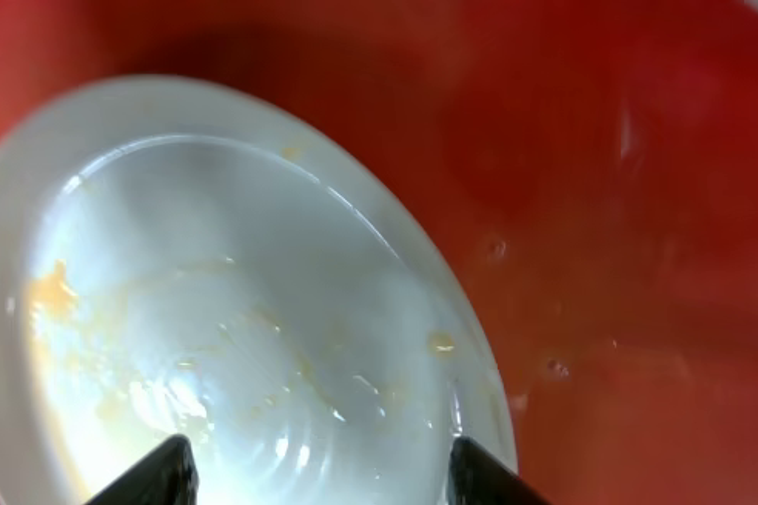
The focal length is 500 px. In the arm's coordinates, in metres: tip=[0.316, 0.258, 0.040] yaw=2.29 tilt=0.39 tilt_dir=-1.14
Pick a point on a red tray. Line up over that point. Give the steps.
Red tray: pixel (583, 131)
Going straight down, the gripper lands at: (378, 362)
Gap right in the image ≈ 0.039 m
Gap up in the image ≈ 0.059 m
Image right, in the arm's axes = (cos(yaw), sin(yaw)) = (cos(2.29), sin(2.29)) = (-0.659, 0.752)
Image up, in the arm's axes = (-sin(yaw), cos(yaw)) = (-0.752, -0.659)
Move = gap right · image right + gap up · image up = 0.039 · (-0.659, 0.752) + 0.059 · (-0.752, -0.659) = (-0.070, -0.010) m
New position = tip + move = (0.316, 0.258) + (-0.070, -0.010) = (0.246, 0.248) m
Length of the move = √((-0.070)² + (-0.010)²) = 0.071 m
Lined up before moving (within 0.02 m)? 0.071 ≥ 0.02, so no
